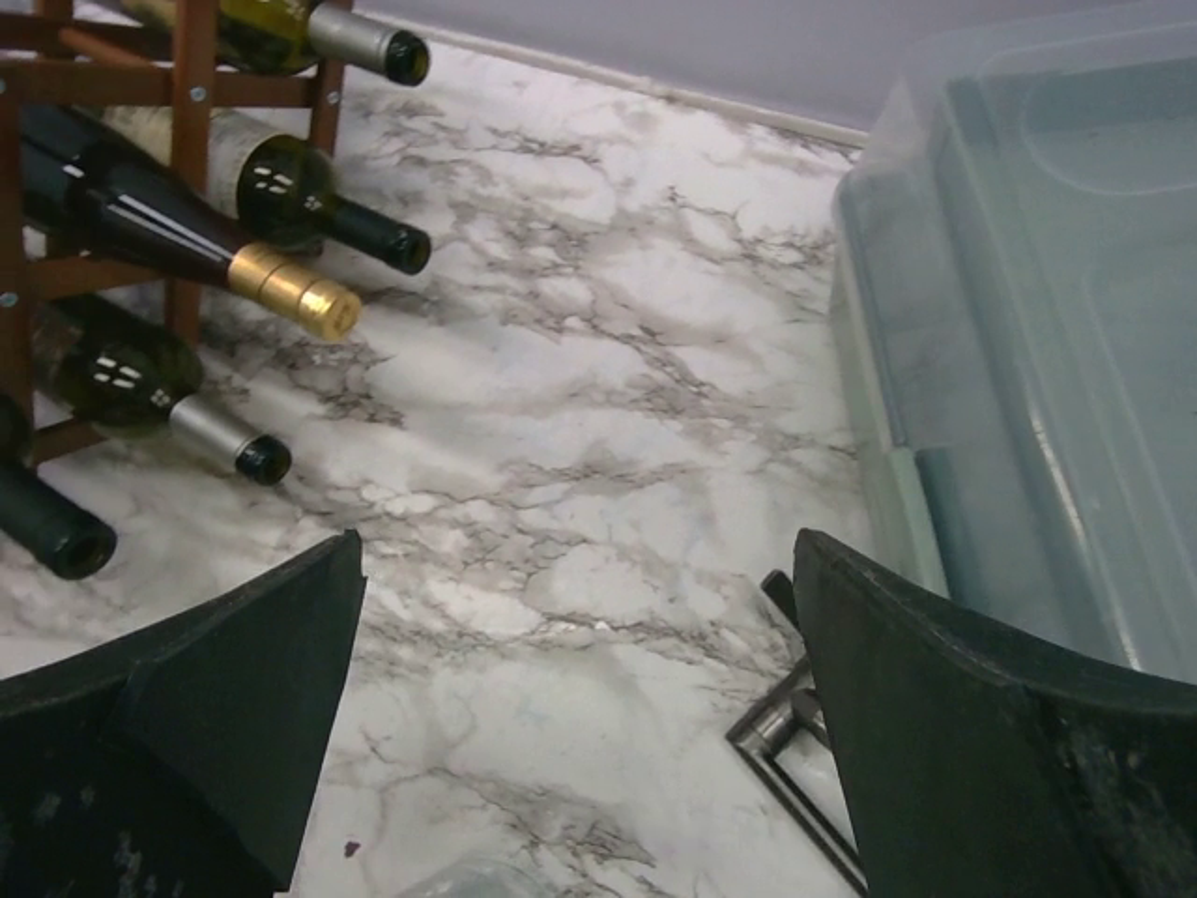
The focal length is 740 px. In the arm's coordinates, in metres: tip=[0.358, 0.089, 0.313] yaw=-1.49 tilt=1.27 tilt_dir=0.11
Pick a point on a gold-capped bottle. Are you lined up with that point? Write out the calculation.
Gold-capped bottle: pixel (171, 223)
Where the gripper would land if lowered straight down: (651, 690)
Gap right in the picture ≈ -0.236 m
Gap up in the picture ≈ 0.223 m
Picture right, in the arm's axes = (cos(yaw), sin(yaw)) = (cos(-1.49), sin(-1.49)) = (0.081, -0.997)
Picture up, in the arm's axes = (-sin(yaw), cos(yaw)) = (0.997, 0.081)
Move = gap right × picture right + gap up × picture up = -0.236 × (0.081, -0.997) + 0.223 × (0.997, 0.081) = (0.203, 0.253) m
New position = tip + move = (0.358, 0.089) + (0.203, 0.253) = (0.561, 0.342) m
Length of the move = √(0.203² + 0.253²) = 0.324 m
Lined up (within 0.02 m)? 0.324 ≥ 0.02, so no
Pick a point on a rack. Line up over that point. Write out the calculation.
Rack: pixel (189, 131)
Where the gripper would land if lowered straight down: (651, 690)
Gap right in the picture ≈ -0.251 m
Gap up in the picture ≈ 0.303 m
Picture right, in the arm's axes = (cos(yaw), sin(yaw)) = (cos(-1.49), sin(-1.49)) = (0.081, -0.997)
Picture up, in the arm's axes = (-sin(yaw), cos(yaw)) = (0.997, 0.081)
Move = gap right × picture right + gap up × picture up = -0.251 × (0.081, -0.997) + 0.303 × (0.997, 0.081) = (0.282, 0.275) m
New position = tip + move = (0.358, 0.089) + (0.282, 0.275) = (0.640, 0.364) m
Length of the move = √(0.282² + 0.275²) = 0.394 m
Already lined up (within 0.02 m)? 0.394 ≥ 0.02, so no
